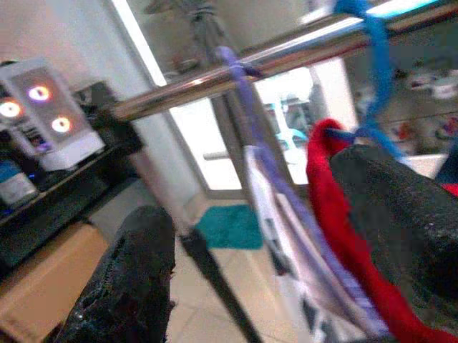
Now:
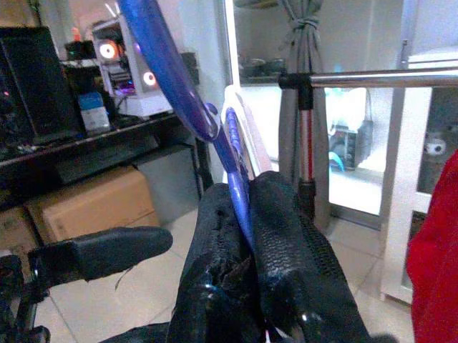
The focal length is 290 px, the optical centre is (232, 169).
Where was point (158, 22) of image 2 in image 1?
moved
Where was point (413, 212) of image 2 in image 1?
hidden
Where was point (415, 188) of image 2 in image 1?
hidden
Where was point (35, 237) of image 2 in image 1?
out of view
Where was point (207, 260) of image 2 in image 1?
on the gripper
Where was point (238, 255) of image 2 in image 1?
on the gripper
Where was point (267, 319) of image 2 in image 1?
on the gripper
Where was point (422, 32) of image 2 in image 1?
out of view
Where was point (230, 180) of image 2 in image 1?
moved
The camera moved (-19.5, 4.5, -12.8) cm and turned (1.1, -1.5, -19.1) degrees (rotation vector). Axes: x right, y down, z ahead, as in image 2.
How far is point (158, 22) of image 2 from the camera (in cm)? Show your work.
Same point in image 1: it moved, so can't triangulate
Depth by eye ~ 5.9 cm
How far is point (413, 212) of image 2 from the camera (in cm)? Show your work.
Same point in image 1: hidden, so can't triangulate
Depth by eye ~ 93.8 cm
